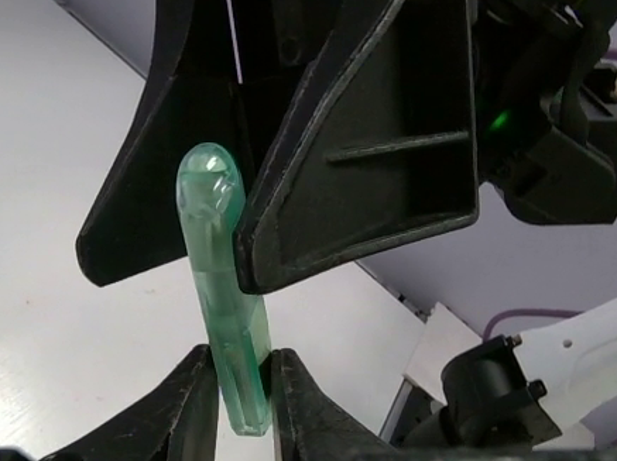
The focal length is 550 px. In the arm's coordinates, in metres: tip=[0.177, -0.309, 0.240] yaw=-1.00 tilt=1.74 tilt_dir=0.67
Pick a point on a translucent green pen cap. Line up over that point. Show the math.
Translucent green pen cap: pixel (229, 303)
Spot straight below the gripper: (245, 356)
Offset right in the image ≈ -0.017 m
Offset up in the image ≈ -0.014 m (measured parallel to the ground, though from here the point appears above the landing spot)
Image right, in the arm's axes = (cos(yaw), sin(yaw)) = (cos(-1.00), sin(-1.00)) = (0.540, -0.841)
Image up, in the arm's axes = (-sin(yaw), cos(yaw)) = (0.841, 0.540)
Move = offset right × image right + offset up × image up = -0.017 × (0.540, -0.841) + (-0.014) × (0.841, 0.540) = (-0.021, 0.007) m
Target = tip + move = (0.177, -0.309) + (-0.021, 0.007) = (0.156, -0.302) m
Distance to move = √((-0.021)² + 0.007²) = 0.022 m
Lined up to begin with (within 0.02 m)? 0.022 ≥ 0.02, so no
